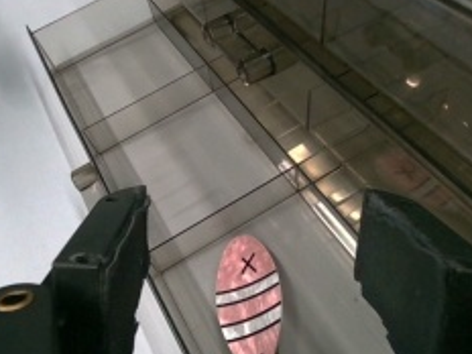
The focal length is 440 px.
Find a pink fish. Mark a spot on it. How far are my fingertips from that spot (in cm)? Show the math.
Where the fingertips would meet: pixel (243, 212), depth ≈ 11.2 cm
Pink fish: pixel (247, 281), depth ≈ 15.9 cm
Ahead = object depth - fingertip depth = 15.9 - 11.2 = 4.7 cm
Right of the fingertips ≈ 0.5 cm
Down from the fingertips ≈ 2.8 cm
Straight-line distance = sqrt(ahead^2 + right^2 + down^2) = sqrt(4.7^2 + 0.5^2 + 2.8^2) = 5.5 cm
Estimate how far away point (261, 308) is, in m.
0.15
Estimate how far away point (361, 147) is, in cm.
12.7
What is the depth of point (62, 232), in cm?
19.0
